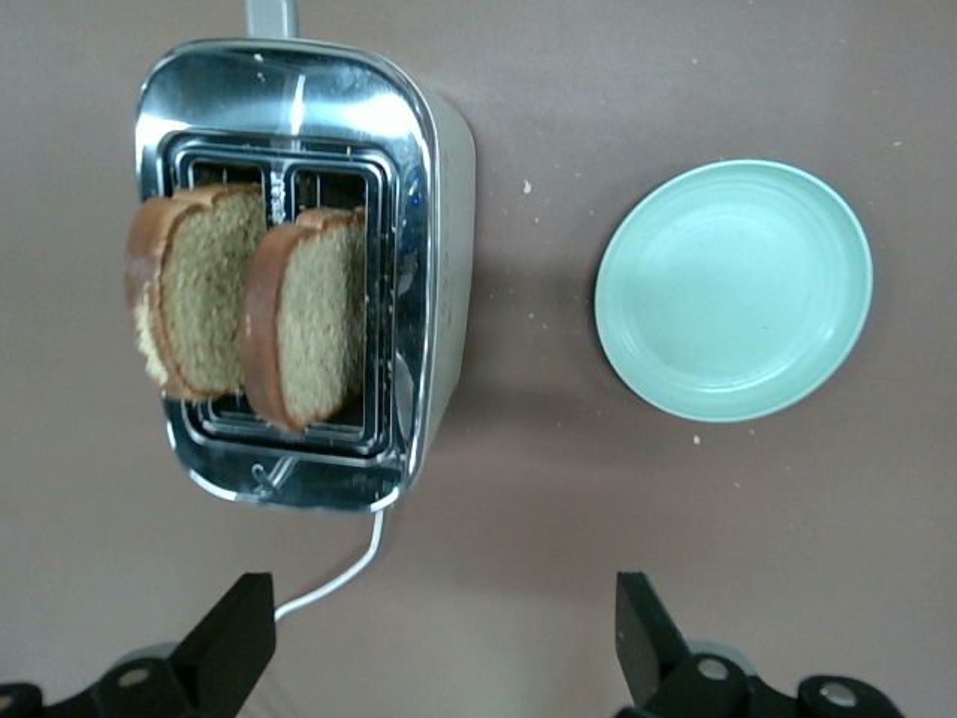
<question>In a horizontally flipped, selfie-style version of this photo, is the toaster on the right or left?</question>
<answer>right</answer>
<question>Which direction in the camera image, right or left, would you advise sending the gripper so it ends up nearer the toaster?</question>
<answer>left</answer>
